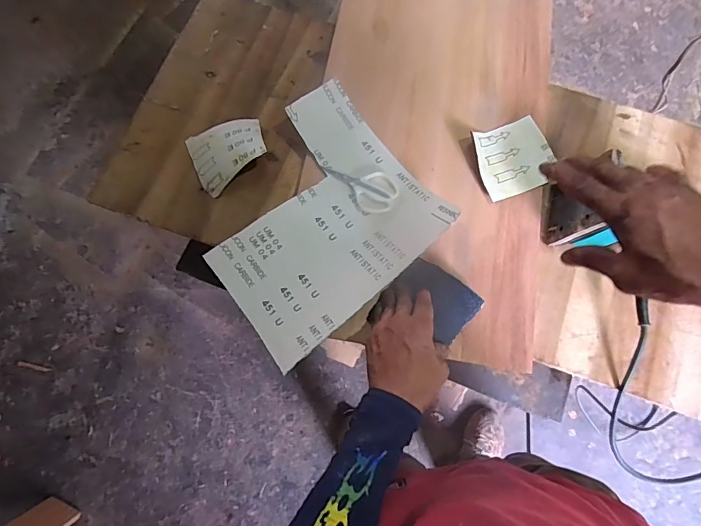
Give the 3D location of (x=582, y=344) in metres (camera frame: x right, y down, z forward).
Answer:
(0.313, 0.110, 0.571)

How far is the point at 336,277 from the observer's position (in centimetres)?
57.4

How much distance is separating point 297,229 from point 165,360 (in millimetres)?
994

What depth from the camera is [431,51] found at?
68.2 centimetres

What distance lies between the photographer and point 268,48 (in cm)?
72.2

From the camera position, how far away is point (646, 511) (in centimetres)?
122.8

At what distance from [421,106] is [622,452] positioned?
4.056 ft

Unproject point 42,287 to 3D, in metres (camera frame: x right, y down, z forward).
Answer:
(-1.050, 0.084, 1.448)

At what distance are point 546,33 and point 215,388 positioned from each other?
1256 millimetres

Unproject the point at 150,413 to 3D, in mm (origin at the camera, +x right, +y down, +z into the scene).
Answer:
(-624, 468, 1322)

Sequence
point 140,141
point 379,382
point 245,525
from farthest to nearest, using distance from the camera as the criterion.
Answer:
1. point 245,525
2. point 140,141
3. point 379,382

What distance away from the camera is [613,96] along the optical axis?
5.443 feet

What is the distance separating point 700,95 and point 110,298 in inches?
92.16

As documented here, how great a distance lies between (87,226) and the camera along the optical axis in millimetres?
1503

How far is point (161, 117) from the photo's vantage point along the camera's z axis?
0.687 m

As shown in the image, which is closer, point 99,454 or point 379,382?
point 379,382

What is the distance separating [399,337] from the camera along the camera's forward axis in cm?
45.0

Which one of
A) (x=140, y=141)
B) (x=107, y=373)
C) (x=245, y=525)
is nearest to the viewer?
(x=140, y=141)

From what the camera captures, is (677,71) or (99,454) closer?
(99,454)

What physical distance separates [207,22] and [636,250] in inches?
29.74

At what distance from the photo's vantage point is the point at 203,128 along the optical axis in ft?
2.191

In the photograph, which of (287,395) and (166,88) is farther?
(287,395)

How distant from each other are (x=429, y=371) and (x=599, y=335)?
286 mm
